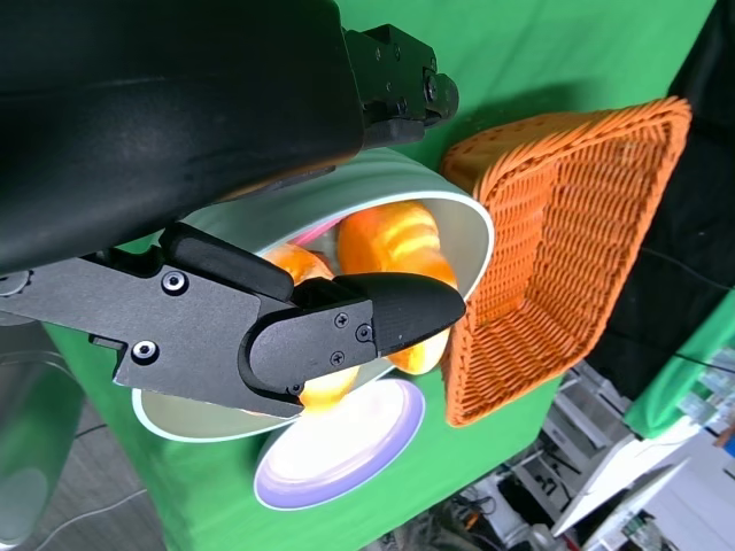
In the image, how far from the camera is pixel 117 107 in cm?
6.4

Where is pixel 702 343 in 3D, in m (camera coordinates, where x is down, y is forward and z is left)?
(0.121, 0.810, -0.594)

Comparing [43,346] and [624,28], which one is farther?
[43,346]

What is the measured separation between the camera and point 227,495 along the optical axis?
0.477 m

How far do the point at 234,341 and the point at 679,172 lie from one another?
2.759ft

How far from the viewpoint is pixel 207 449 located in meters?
0.414

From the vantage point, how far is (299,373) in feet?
0.394

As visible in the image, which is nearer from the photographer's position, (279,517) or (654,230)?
(279,517)

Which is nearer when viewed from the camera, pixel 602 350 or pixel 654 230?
pixel 654 230

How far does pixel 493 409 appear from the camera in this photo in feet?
1.470

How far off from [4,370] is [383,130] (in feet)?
1.542

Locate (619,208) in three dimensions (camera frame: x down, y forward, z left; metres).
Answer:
(-0.058, 0.378, -0.206)

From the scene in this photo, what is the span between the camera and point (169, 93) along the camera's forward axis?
6.9cm

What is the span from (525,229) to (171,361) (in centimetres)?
38.2

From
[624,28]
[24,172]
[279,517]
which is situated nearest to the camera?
[24,172]

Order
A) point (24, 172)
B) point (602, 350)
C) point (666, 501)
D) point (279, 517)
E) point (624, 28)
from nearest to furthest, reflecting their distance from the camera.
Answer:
point (24, 172), point (624, 28), point (279, 517), point (602, 350), point (666, 501)

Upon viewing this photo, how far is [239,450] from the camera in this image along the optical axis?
1.437ft

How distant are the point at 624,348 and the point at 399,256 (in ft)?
2.976

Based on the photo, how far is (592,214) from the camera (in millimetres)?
399

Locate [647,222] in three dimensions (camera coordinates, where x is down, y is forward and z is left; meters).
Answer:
(-0.046, 0.370, -0.225)

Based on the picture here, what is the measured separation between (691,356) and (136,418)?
3.023 feet

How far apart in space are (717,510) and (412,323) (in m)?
4.721

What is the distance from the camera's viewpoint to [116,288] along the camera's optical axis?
0.089m
